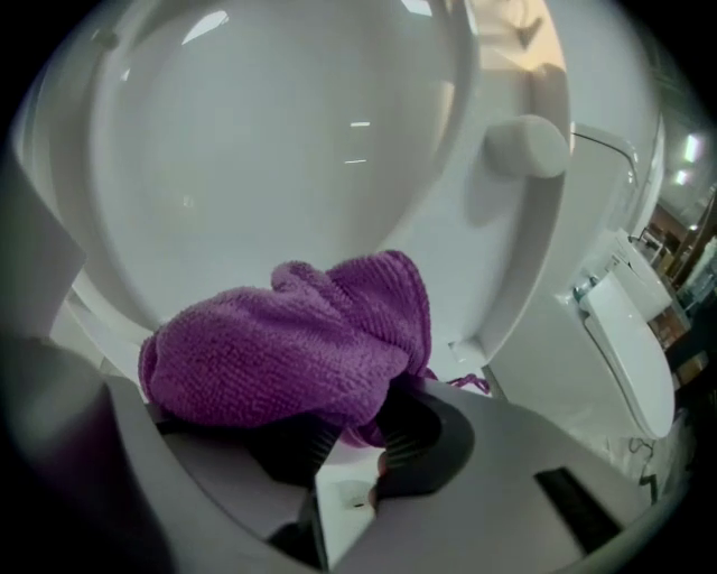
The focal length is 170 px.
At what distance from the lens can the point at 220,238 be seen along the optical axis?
13.5 centimetres

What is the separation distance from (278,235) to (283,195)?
3.8 centimetres

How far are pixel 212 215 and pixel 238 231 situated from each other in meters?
0.031

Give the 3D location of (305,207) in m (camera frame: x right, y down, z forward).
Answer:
(-0.052, -0.071, 0.143)

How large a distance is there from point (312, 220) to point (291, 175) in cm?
4.4

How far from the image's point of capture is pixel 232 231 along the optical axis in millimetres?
136

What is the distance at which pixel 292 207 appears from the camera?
0.140 m

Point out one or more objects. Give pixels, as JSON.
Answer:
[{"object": "cloth", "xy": [290, 348]}]

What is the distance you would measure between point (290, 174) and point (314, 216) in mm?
44

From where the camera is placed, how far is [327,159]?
12.6cm

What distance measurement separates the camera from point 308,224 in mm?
151

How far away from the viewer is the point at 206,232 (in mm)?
128

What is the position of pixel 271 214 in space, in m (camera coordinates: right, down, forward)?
(-0.083, -0.065, 0.139)

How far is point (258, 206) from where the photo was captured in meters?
0.133

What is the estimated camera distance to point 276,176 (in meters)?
0.124
